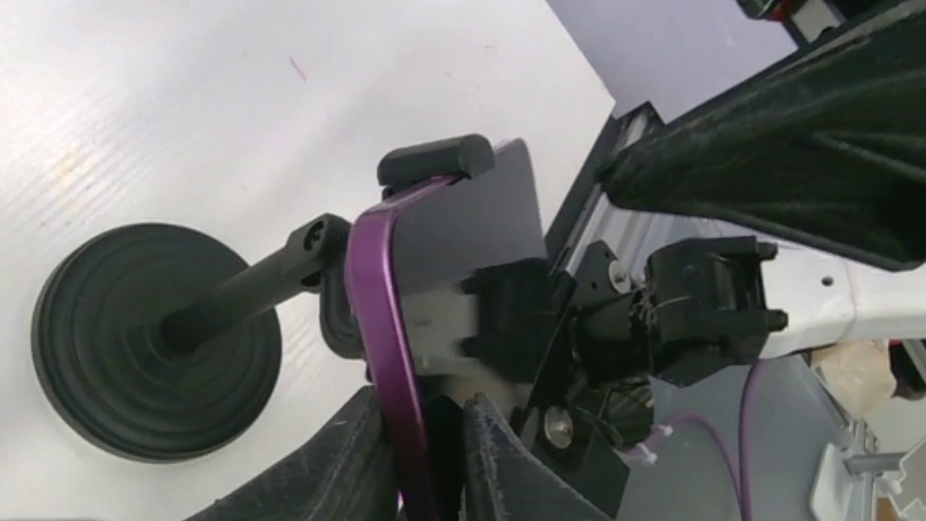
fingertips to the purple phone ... 2.3 centimetres.
